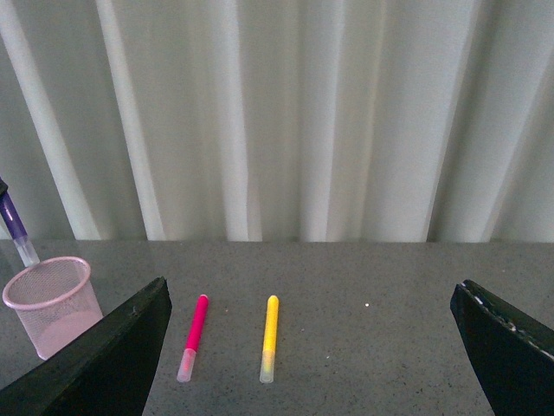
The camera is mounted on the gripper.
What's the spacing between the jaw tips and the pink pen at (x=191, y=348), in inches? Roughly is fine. The fingertips are 15 inches from the pink pen at (x=191, y=348).
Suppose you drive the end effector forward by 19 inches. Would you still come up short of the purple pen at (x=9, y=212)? no
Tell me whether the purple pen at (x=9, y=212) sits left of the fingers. yes
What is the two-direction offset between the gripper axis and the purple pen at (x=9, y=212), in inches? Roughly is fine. To line the gripper up with the purple pen at (x=9, y=212) in its own frame, it should move 12 inches left and 5 inches down.
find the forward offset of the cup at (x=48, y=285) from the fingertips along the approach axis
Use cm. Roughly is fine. Around 25 centimeters forward.
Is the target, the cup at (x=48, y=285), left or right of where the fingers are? The cup at (x=48, y=285)? left.
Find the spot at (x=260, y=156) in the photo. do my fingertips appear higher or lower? The fingertips are lower in the photo.
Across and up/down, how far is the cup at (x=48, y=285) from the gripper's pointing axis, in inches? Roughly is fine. To line the gripper up with the cup at (x=48, y=285) in its own frame, it should move 12 inches left and 9 inches down.
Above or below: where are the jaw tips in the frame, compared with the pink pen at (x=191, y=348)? In the frame, the jaw tips are above the pink pen at (x=191, y=348).
